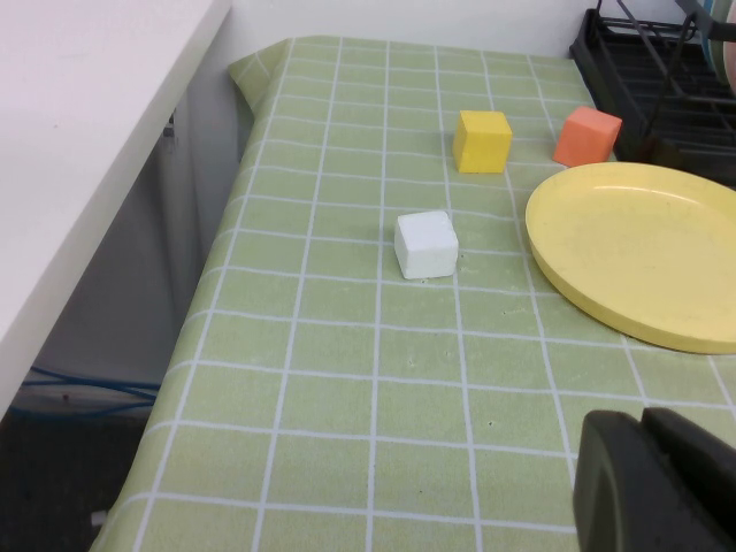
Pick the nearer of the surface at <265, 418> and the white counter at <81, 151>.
The surface at <265, 418>
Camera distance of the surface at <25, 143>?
47.2 cm
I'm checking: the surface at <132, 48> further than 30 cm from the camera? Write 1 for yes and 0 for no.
1
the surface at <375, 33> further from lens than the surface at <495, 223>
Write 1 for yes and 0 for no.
1
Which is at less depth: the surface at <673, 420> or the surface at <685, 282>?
The surface at <673, 420>
